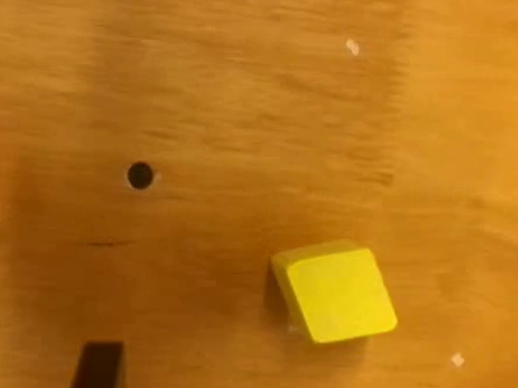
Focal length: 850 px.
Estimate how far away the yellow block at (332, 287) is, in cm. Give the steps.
True size: about 3.5 cm
Edges: (318, 245), (349, 338)
Apparent size = sqrt((349 - 318)^2 + (338 - 245)^2) = 98 px
Distance = focal length * true size / apparent size = 850 * 3.5 / 98 = 30.4 cm
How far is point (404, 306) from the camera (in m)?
0.333
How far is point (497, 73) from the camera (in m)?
0.325
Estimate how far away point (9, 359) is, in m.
0.323
